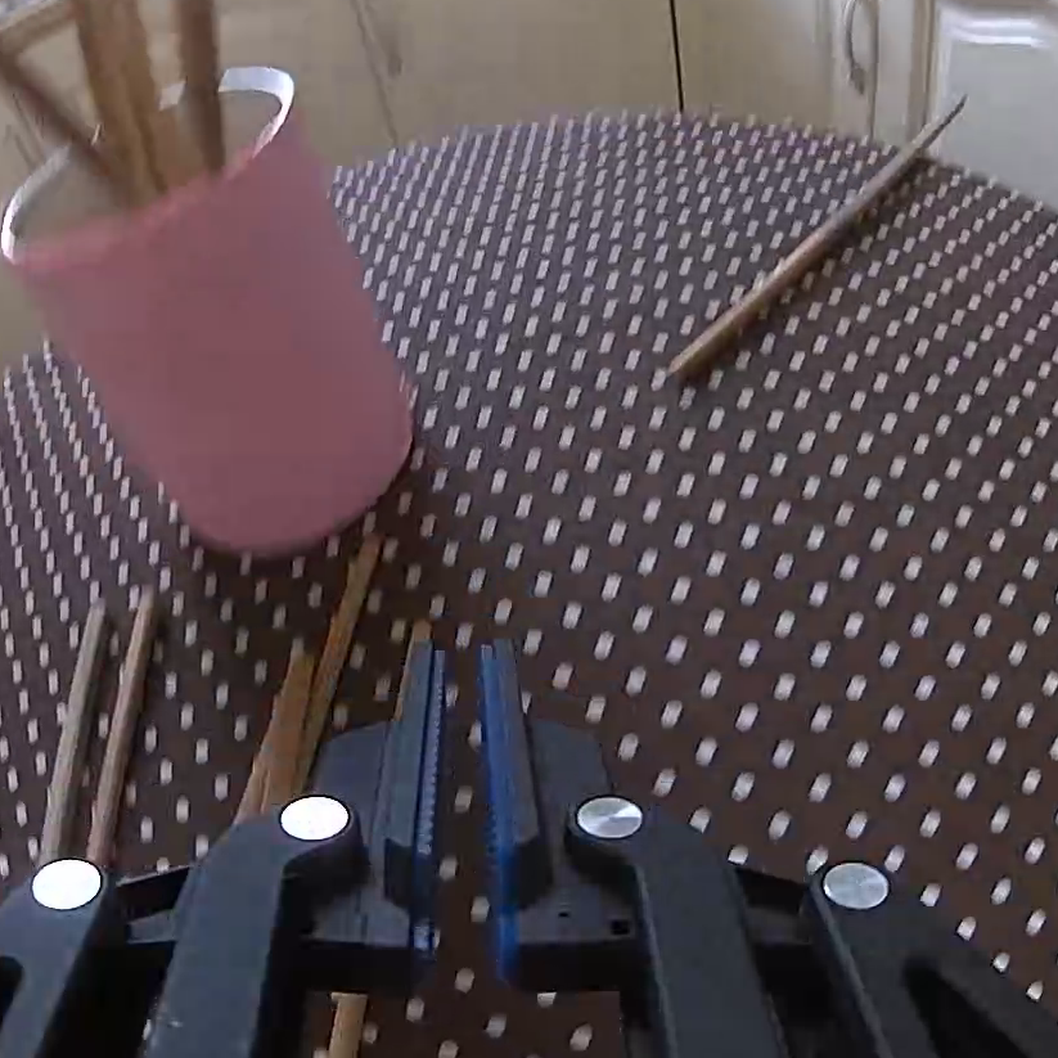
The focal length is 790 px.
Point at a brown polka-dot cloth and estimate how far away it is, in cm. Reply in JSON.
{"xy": [986, 585], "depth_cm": 17.4}
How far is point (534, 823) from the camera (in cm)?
8.0
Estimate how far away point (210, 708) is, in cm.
20.0
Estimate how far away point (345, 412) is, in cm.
21.2
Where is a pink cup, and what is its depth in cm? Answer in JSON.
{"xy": [215, 313], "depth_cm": 17.6}
